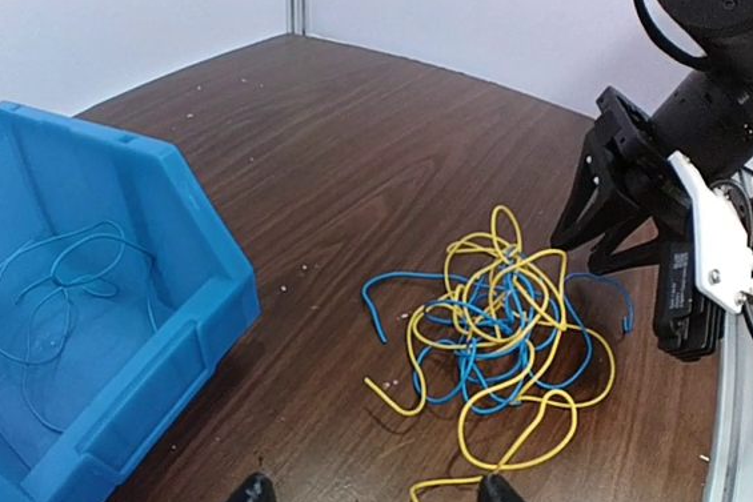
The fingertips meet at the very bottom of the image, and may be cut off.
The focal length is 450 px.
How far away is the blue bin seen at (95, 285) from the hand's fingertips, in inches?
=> 9.9 inches.
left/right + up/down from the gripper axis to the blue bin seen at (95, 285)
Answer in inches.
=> Left 7.3 inches, down 1.3 inches.
